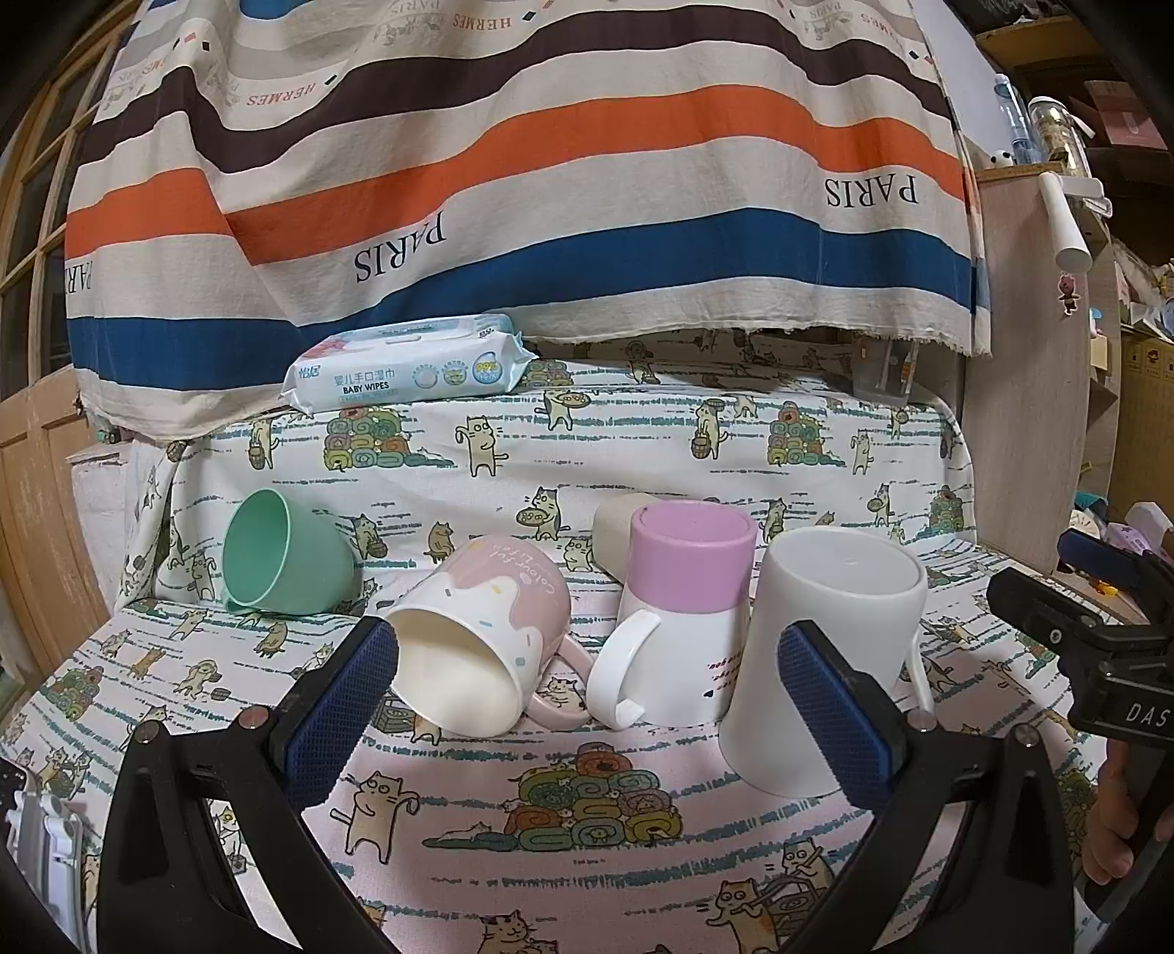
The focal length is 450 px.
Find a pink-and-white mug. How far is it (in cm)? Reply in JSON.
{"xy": [687, 624], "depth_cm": 20.1}
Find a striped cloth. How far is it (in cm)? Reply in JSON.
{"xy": [514, 184], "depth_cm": 34.7}
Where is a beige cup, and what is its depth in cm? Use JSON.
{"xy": [613, 518], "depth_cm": 36.1}
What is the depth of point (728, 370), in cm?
48.7
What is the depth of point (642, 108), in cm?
30.9
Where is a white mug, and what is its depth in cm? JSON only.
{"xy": [855, 619], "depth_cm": 13.4}
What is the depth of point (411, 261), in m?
0.384
